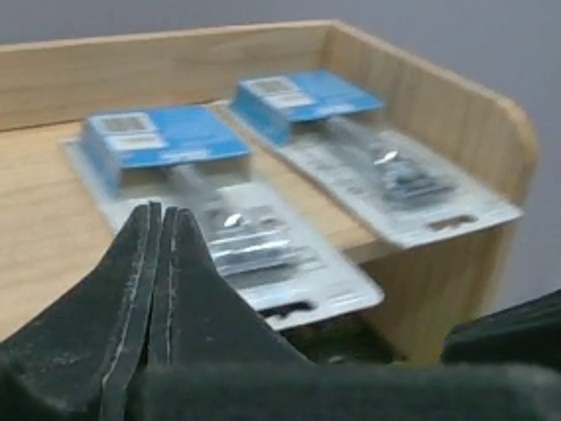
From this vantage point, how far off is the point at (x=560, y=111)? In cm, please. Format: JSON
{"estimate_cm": 90.3}
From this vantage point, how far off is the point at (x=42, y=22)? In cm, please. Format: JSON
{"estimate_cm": 55.0}
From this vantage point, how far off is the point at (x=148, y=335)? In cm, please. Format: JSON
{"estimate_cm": 8.7}
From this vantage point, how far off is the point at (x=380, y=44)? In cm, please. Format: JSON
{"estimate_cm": 56.6}
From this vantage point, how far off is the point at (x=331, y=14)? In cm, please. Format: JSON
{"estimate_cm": 68.1}
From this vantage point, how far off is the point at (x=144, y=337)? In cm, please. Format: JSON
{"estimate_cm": 8.6}
